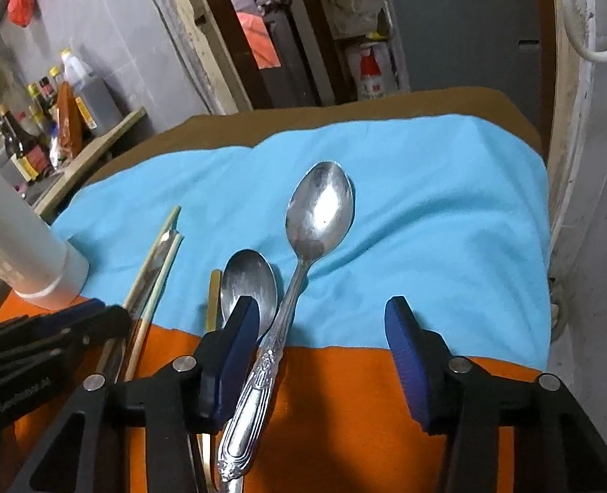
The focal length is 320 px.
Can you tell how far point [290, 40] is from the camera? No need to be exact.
41 in
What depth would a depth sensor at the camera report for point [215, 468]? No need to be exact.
4 in
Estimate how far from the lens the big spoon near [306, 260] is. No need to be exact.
6 in
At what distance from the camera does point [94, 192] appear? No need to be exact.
12 in
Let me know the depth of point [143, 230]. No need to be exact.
9 in
